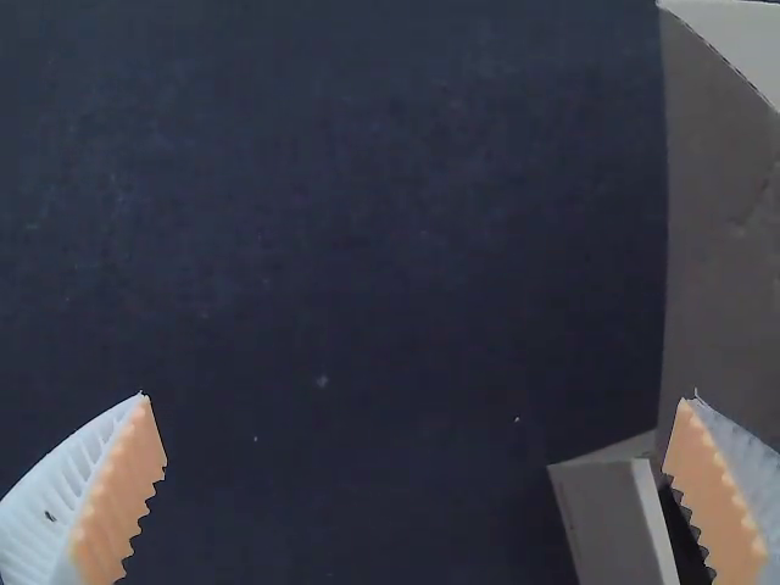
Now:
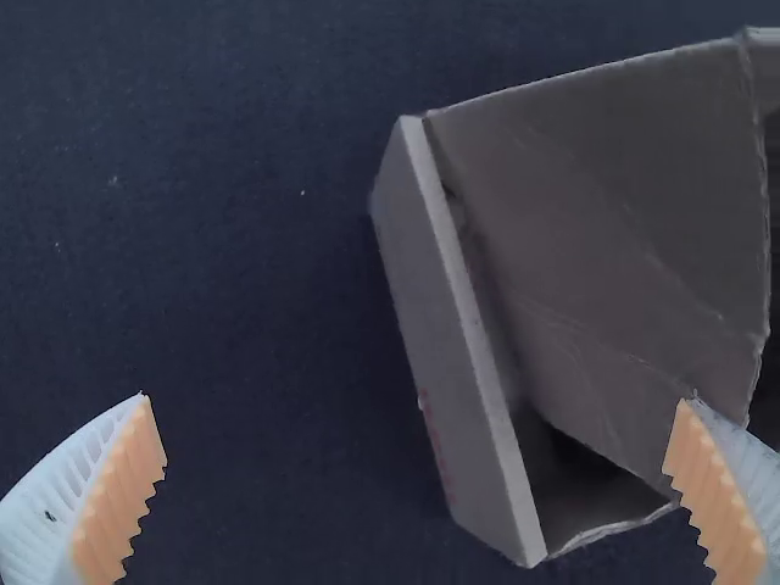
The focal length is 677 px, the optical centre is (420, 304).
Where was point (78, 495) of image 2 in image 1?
on the gripper
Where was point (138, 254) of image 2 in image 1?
[348, 466]
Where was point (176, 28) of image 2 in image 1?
[385, 215]
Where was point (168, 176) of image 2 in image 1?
[382, 389]
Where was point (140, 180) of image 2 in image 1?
[352, 389]
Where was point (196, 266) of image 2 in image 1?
[409, 485]
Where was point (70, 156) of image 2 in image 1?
[269, 346]
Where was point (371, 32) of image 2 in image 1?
[584, 252]
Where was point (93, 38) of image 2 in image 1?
[288, 205]
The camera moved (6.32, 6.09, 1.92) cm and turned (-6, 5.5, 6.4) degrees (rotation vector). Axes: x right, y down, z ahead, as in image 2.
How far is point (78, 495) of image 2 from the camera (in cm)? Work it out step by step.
In image 1: it moves with the camera, so can't triangulate
Depth ≈ 9.6 cm
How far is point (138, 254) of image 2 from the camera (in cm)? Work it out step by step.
In image 1: (348, 466)
Lens distortion: too large to triangulate
Depth ≈ 24.4 cm
